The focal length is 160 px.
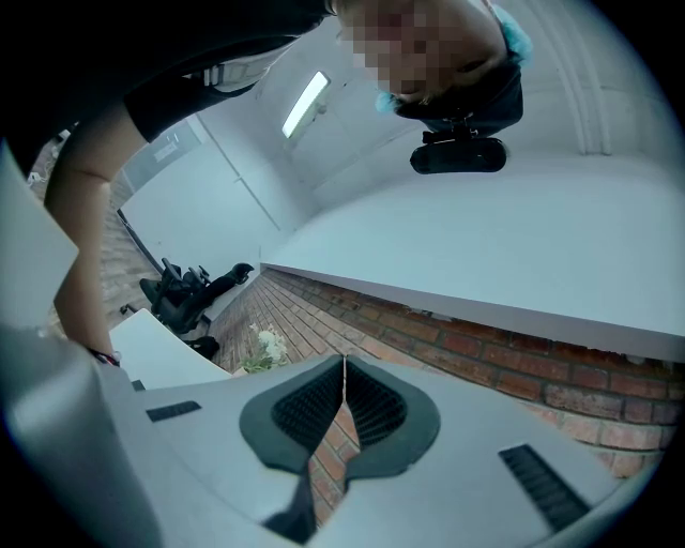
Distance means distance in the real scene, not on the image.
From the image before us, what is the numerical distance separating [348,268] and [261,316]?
40.00 inches

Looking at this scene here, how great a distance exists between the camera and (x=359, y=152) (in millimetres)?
1888

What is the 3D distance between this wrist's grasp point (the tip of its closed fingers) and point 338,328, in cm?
63.9

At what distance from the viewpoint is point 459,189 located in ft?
2.471

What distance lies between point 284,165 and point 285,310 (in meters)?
3.088

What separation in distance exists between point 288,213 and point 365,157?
185.2cm

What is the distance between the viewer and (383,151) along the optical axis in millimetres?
1673

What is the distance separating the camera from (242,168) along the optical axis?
239.9 centimetres

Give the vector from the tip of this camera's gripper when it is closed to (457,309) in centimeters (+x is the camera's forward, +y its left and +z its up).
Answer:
(27.0, -31.0, -4.8)

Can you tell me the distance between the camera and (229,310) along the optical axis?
218.3 cm

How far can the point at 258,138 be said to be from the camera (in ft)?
7.965

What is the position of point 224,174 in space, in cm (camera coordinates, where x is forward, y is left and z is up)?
(224.1, 214.9, 174.4)

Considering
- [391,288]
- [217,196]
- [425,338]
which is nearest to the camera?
[425,338]

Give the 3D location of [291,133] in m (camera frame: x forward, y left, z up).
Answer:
(1.923, 0.791, 2.092)

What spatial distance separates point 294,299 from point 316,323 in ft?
1.471

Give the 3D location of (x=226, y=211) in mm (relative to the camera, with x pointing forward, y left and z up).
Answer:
(2388, 2083, 1078)

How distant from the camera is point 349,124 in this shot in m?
1.657

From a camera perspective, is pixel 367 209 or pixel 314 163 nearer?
pixel 367 209

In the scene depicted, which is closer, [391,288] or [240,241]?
[391,288]

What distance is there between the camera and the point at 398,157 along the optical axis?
1.616 metres

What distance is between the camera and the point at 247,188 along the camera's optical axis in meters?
2.530

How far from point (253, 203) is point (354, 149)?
2.020 meters

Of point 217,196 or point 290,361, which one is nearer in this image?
point 290,361

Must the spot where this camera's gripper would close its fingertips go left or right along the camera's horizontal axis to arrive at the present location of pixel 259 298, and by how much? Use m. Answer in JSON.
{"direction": "left", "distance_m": 0.979}

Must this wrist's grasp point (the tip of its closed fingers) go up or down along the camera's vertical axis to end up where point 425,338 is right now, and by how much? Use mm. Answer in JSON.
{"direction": "down", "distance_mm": 156}

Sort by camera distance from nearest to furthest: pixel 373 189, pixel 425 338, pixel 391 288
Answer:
1. pixel 425 338
2. pixel 391 288
3. pixel 373 189

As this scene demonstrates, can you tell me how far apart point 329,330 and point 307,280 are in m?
0.676
